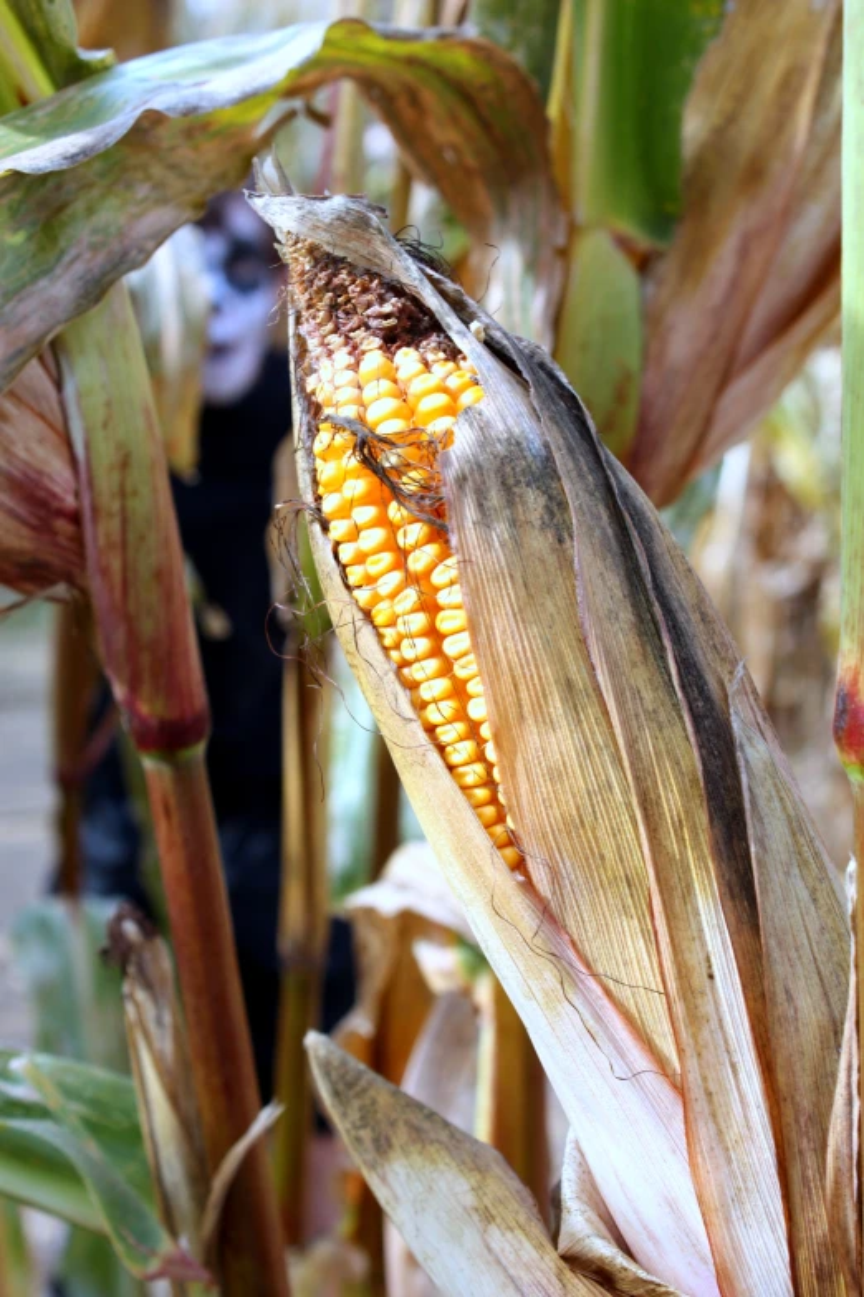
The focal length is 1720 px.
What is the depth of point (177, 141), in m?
0.421
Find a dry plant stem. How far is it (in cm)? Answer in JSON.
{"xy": [298, 930], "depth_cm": 63.4}
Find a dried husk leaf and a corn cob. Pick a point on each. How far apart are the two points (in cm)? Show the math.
Dried husk leaf: at (518, 910), depth ≈ 36.9 cm
Corn cob: at (396, 497), depth ≈ 36.8 cm
Difference across the image ≈ 9.2 cm
Depth difference = 36.9 - 36.8 = 0.1 cm
Distance = √(difference across the image² + depth difference²) = √(9.2² + 0.1²) = 9.2 cm
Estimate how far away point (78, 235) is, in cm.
41.0
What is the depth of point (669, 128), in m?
0.505
